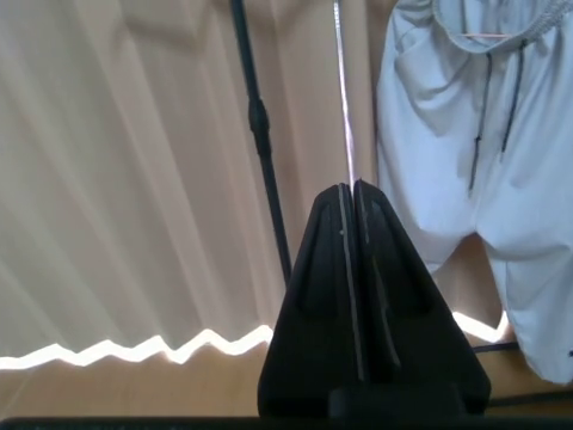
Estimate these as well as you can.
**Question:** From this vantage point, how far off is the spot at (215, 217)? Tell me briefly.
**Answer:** The spot at (215, 217) has a depth from the camera of 106.4 cm.

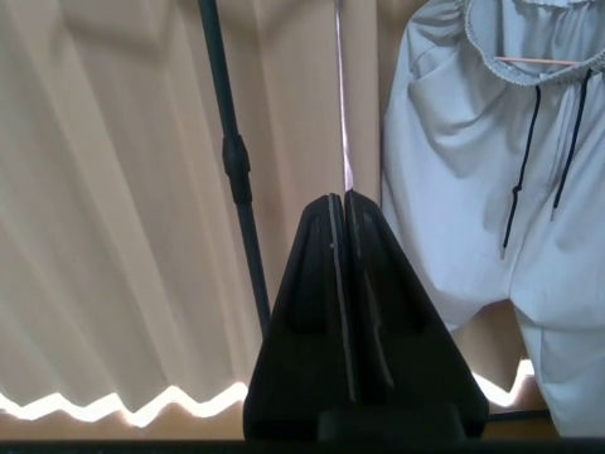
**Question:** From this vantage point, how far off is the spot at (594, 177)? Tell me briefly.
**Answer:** The spot at (594, 177) has a depth from the camera of 50.9 cm.

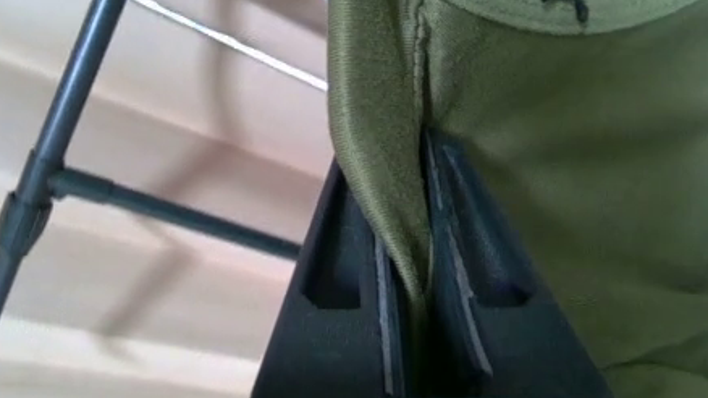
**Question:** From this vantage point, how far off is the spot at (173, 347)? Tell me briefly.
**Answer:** The spot at (173, 347) has a depth from the camera of 76.5 cm.

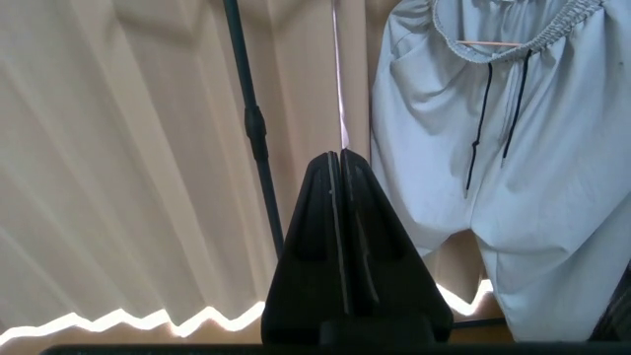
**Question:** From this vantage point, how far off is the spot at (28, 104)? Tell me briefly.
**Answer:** The spot at (28, 104) has a depth from the camera of 72.6 cm.

